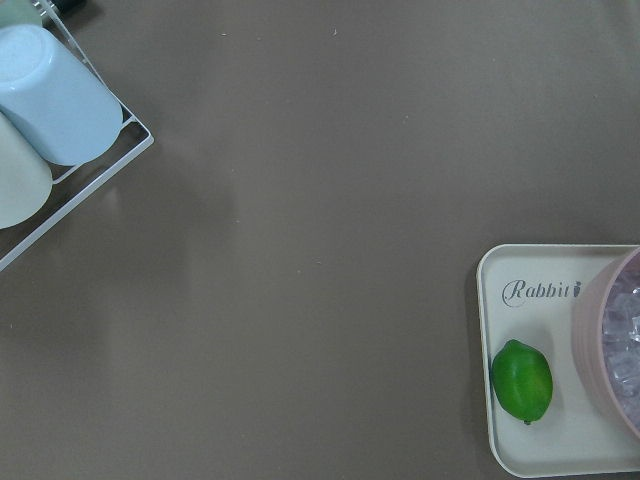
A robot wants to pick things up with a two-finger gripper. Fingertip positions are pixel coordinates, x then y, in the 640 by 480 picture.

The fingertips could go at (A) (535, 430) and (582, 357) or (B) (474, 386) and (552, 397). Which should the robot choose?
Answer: B

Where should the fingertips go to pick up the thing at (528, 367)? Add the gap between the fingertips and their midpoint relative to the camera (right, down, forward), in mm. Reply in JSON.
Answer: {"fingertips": [[497, 335], [531, 427]], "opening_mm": 89, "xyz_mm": [183, 130, 439]}

